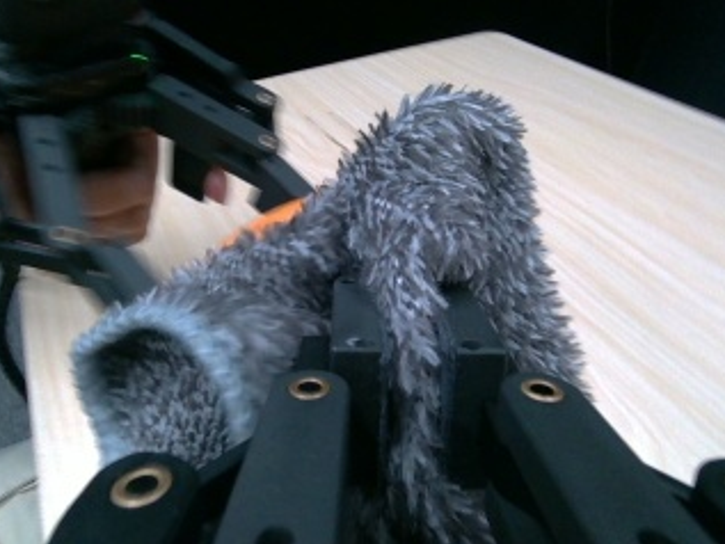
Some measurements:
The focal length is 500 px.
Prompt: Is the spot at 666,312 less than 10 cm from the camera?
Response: no

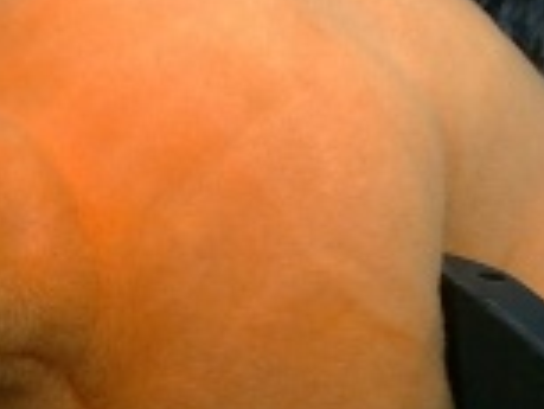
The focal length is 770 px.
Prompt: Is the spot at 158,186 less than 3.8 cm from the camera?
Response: no

